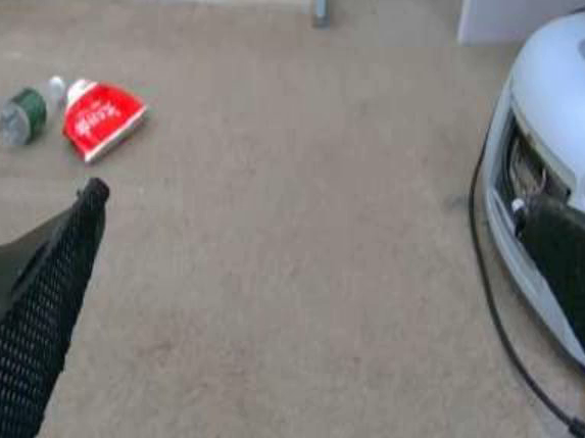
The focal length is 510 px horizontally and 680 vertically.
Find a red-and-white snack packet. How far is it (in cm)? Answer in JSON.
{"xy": [102, 114], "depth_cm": 88.7}
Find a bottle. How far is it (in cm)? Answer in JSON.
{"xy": [31, 109], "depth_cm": 86.3}
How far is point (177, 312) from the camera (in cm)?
62.5
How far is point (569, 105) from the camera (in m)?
0.563
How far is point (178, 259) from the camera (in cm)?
69.4
